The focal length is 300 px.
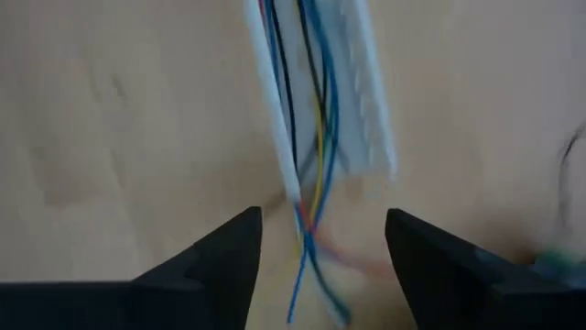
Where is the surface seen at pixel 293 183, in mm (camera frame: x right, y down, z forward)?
(0, 11, 177)

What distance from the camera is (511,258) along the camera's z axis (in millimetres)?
192

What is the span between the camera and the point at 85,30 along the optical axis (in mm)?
161

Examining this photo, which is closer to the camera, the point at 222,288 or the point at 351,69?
the point at 222,288

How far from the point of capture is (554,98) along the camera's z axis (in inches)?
7.30

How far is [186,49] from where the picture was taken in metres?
0.166

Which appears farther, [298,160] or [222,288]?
[298,160]

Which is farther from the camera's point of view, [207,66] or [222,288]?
[207,66]

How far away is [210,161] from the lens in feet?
0.565

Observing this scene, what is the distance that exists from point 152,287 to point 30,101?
18.1 centimetres

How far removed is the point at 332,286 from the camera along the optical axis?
18.4 cm

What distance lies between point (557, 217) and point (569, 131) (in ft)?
0.183

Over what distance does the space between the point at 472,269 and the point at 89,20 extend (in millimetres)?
205

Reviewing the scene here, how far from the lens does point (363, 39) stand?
173 mm

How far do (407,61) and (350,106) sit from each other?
4.4 cm

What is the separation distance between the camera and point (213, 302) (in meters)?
0.062

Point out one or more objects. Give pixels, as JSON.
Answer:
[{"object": "cables", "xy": [320, 137]}]

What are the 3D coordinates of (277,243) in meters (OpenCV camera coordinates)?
(-0.010, 0.046, 0.179)
